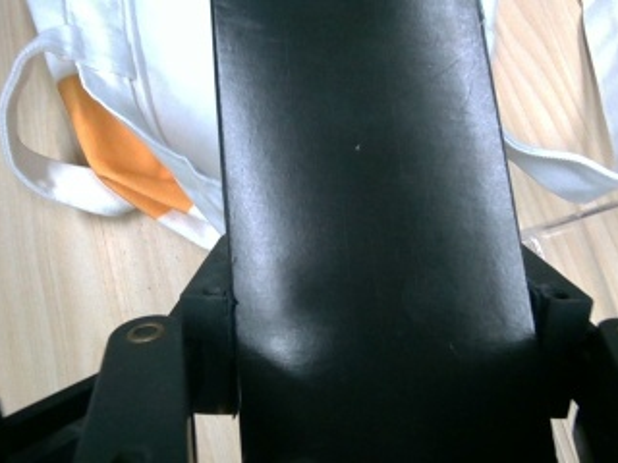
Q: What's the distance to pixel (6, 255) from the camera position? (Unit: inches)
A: 9.0 inches.
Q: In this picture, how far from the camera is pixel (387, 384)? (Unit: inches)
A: 2.7 inches.
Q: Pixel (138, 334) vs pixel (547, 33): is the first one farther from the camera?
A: No.
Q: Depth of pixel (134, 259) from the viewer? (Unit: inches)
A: 9.1 inches.
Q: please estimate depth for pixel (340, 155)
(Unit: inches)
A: 3.0 inches.
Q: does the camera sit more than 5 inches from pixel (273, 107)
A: No.
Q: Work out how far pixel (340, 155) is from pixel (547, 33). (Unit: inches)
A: 10.6 inches.
